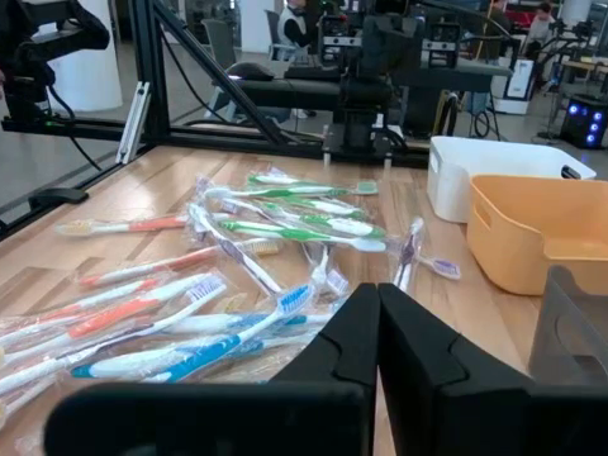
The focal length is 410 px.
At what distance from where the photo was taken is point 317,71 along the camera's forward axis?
1148 millimetres

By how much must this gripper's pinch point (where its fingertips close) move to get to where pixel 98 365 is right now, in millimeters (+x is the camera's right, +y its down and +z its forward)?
(-147, 67, 158)

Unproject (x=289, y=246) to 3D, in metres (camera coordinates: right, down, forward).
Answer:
(-0.015, 0.020, 0.449)

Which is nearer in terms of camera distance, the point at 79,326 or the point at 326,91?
the point at 79,326

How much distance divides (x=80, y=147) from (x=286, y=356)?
66.3 centimetres

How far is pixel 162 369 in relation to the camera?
269 mm

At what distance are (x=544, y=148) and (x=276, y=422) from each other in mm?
686

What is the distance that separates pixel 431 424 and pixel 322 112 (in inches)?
41.67

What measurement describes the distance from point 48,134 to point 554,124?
483.7cm

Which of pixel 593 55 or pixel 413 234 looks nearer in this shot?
pixel 413 234

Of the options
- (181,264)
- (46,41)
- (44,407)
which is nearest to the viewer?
(44,407)

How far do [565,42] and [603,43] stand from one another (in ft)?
1.317

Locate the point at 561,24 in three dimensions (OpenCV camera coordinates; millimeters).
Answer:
(2538, -2005, 3822)

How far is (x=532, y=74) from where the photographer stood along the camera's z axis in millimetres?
4048

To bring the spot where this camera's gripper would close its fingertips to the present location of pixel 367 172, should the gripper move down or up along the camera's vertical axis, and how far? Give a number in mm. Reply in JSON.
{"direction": "up", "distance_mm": 112}

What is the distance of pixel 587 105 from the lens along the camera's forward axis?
154.54 inches

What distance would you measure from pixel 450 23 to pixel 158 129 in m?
0.523

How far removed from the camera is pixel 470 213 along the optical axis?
0.443m

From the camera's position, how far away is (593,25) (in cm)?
378.4

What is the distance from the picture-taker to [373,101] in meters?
0.682

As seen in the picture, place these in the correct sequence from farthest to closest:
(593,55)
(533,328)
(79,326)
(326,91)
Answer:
1. (593,55)
2. (326,91)
3. (533,328)
4. (79,326)

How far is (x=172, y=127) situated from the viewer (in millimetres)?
797

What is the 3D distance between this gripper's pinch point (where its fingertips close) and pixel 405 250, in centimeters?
34.6

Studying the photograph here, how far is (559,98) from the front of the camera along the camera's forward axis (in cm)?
403.2

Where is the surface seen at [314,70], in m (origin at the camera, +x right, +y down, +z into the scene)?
(0.032, -0.440, 1.149)

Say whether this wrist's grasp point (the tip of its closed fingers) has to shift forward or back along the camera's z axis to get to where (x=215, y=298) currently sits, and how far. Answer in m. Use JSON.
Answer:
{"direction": "forward", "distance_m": 0.233}

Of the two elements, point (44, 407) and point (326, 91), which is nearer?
point (44, 407)
